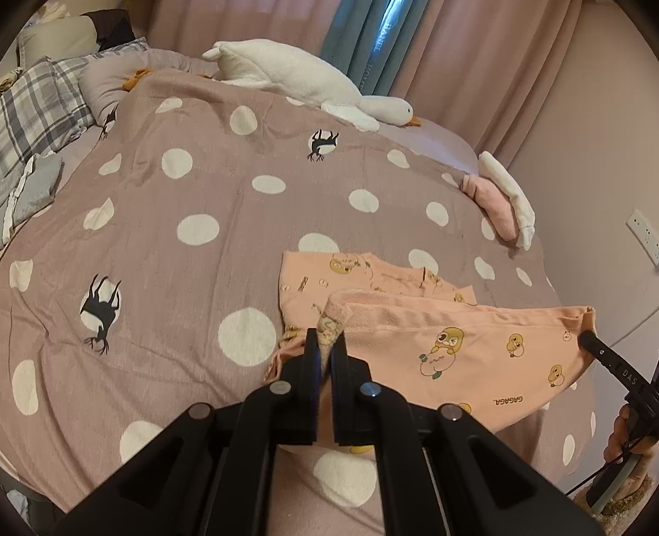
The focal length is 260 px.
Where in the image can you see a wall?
(604, 163)

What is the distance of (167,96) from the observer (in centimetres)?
42.2

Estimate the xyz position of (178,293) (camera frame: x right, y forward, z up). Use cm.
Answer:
(-18.7, 28.2, -3.0)

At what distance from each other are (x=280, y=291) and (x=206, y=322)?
10.2 centimetres

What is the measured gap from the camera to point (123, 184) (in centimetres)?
35.4

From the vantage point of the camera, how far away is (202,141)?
18.03 inches

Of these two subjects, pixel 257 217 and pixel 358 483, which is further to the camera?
pixel 257 217

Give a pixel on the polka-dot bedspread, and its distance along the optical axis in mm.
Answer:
[179, 270], 305 mm

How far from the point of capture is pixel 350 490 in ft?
0.607

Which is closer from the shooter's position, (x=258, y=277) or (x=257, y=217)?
(x=258, y=277)

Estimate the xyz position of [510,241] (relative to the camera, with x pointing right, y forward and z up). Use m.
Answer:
(0.534, 0.635, 0.080)

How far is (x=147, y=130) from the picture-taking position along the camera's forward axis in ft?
1.306

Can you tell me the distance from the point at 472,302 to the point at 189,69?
4.259ft

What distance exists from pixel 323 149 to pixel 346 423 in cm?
59.9

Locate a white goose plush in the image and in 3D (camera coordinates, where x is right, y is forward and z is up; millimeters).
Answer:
(311, 91), at (-51, 614, 498)

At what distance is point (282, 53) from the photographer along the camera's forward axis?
0.534 metres

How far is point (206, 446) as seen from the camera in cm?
5.2

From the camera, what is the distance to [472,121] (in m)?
1.163

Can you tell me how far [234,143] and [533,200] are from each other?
5.104 feet

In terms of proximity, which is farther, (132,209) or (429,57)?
(429,57)
